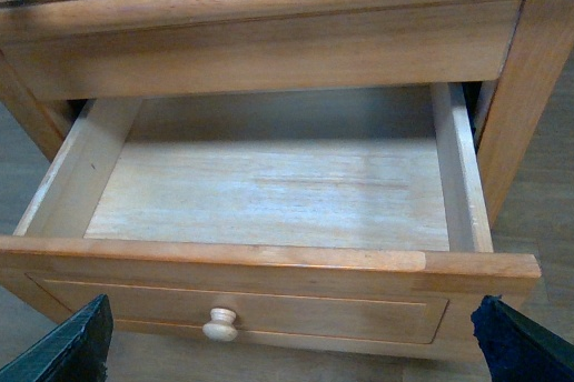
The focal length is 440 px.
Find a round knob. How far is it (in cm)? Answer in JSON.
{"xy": [220, 330], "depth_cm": 30.5}
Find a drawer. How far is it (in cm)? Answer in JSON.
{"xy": [317, 213], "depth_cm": 40.1}
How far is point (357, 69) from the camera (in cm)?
31.4
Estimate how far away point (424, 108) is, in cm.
45.1
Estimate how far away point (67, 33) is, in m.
0.32
